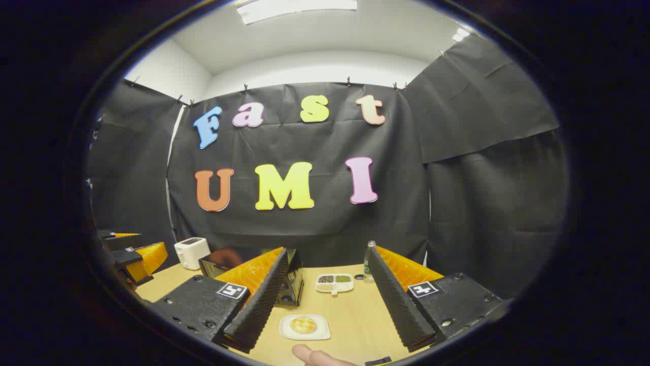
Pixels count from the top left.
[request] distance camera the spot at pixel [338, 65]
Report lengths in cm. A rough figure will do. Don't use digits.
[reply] One hundred ten centimetres.
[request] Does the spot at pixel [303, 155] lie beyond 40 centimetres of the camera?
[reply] Yes.
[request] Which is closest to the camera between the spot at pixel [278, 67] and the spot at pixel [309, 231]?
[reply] The spot at pixel [309, 231].
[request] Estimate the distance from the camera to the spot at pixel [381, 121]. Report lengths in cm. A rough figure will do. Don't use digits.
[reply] One hundred centimetres.
